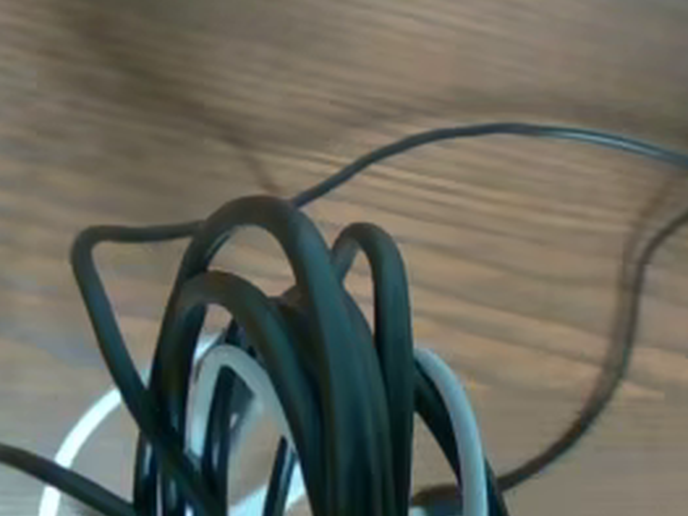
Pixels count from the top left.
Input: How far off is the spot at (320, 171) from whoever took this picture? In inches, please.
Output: 14.0 inches
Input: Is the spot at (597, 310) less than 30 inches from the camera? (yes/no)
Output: yes
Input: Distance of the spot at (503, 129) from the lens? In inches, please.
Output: 15.4 inches
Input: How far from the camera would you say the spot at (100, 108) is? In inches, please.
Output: 12.8 inches
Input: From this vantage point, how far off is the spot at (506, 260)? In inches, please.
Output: 15.2 inches
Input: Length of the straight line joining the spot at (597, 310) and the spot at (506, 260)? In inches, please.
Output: 2.2 inches
